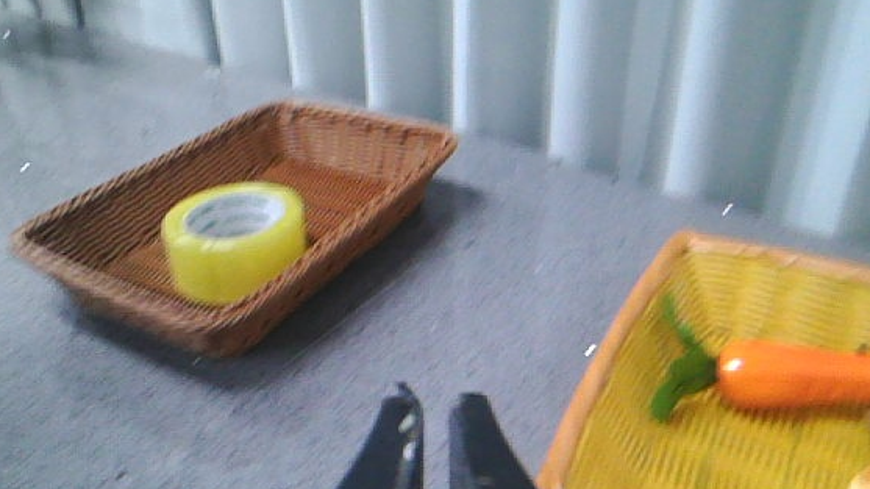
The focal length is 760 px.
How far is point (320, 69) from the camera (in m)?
1.02
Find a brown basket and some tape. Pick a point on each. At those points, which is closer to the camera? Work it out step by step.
Brown basket: pixel (360, 167), depth ≈ 78.4 cm
Tape: pixel (255, 238), depth ≈ 58.6 cm
Comparison: 58.6 < 78.4
Closer: tape
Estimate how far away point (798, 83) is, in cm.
68.8
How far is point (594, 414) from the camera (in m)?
0.42
